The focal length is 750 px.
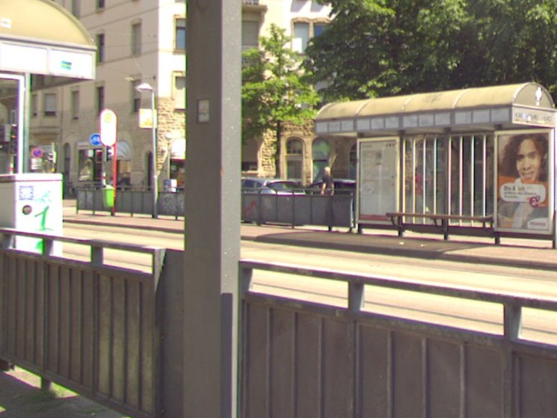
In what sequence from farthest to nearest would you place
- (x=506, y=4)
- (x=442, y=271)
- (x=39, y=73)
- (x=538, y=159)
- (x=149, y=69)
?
(x=149, y=69) → (x=506, y=4) → (x=538, y=159) → (x=442, y=271) → (x=39, y=73)

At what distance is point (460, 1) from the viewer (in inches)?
988

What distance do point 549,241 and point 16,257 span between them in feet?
32.5

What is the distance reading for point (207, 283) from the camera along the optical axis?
10855mm

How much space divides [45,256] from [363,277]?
6636mm

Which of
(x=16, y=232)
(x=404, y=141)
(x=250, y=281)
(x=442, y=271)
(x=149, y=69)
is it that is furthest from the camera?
(x=149, y=69)

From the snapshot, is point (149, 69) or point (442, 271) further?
point (149, 69)

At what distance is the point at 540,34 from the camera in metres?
21.2

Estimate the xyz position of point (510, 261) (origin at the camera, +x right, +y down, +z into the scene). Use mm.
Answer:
(3621, 816, 11359)

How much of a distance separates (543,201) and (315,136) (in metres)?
33.6

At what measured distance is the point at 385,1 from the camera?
28.5 m

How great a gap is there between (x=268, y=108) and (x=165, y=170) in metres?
6.93

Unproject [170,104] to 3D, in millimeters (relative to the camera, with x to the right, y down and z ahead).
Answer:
(-6227, -6061, 45806)

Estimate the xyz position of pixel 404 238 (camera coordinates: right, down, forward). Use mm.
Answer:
(2741, 622, 16091)

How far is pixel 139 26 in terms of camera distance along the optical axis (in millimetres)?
47454

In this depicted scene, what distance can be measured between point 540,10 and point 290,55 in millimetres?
22688

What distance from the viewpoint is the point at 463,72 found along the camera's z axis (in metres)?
28.3

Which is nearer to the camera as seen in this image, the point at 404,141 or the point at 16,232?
the point at 16,232

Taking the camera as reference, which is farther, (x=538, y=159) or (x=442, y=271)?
(x=538, y=159)

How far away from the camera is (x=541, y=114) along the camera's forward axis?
12.3 m

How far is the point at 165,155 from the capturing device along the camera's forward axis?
45.9m

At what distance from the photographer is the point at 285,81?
135ft

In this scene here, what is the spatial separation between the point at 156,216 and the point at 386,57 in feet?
35.9
